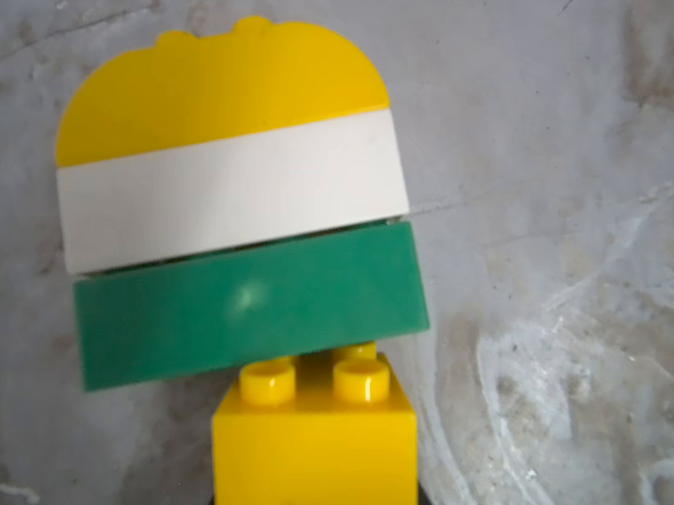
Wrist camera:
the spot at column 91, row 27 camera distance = 11.2 centimeters.
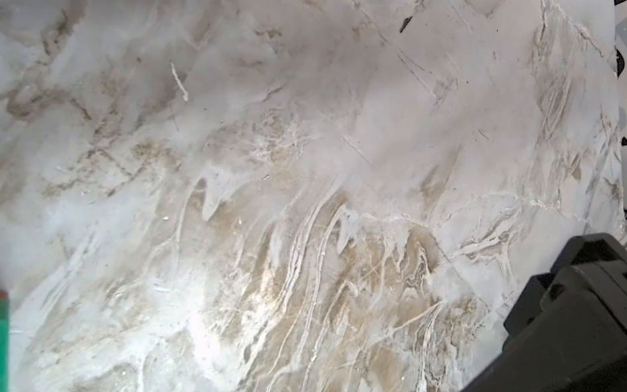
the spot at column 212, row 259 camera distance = 25.6 centimeters.
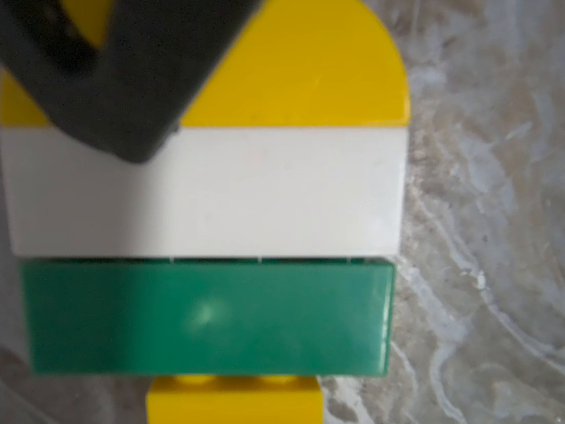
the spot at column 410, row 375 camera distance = 9.7 centimeters.
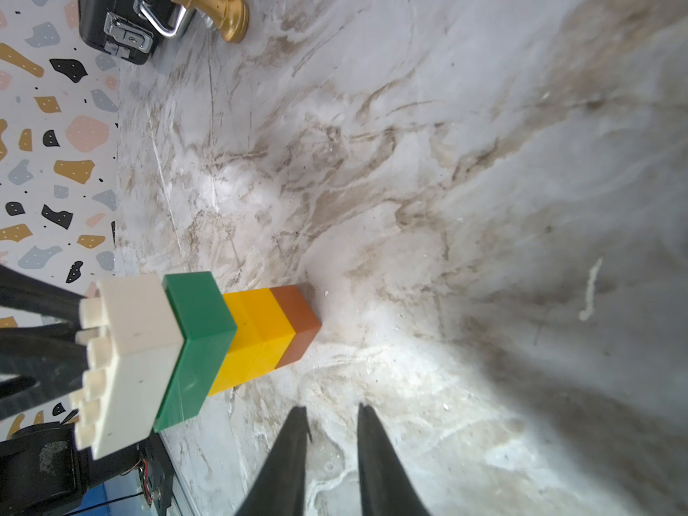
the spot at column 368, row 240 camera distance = 14.1 centimeters.
